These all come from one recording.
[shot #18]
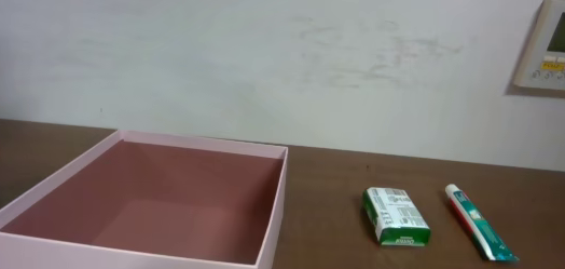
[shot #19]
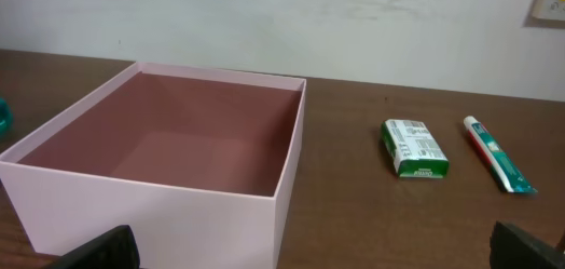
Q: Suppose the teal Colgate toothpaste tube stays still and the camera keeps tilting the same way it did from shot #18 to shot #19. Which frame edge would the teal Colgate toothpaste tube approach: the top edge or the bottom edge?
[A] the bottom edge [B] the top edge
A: B
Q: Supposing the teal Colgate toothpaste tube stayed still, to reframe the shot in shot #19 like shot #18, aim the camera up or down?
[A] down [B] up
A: B
